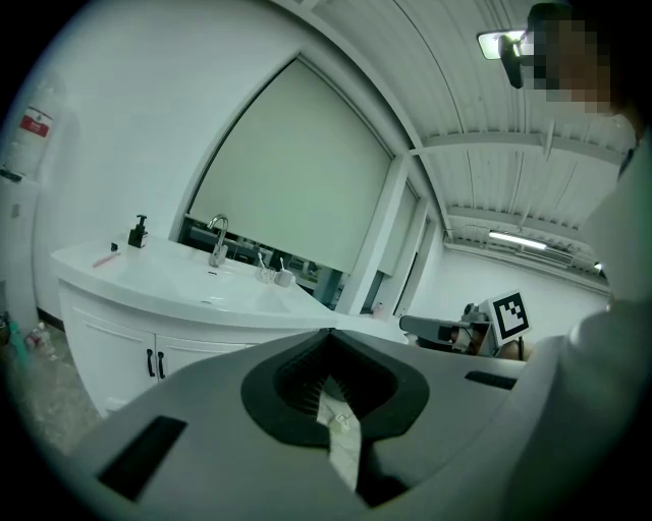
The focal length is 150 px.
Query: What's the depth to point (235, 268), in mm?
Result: 784
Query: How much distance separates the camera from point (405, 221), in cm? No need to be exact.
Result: 232
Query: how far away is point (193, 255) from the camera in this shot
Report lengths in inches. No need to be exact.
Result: 25
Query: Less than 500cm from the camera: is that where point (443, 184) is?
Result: yep
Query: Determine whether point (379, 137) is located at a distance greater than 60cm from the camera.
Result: yep
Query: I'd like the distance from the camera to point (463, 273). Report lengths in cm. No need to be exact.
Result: 335
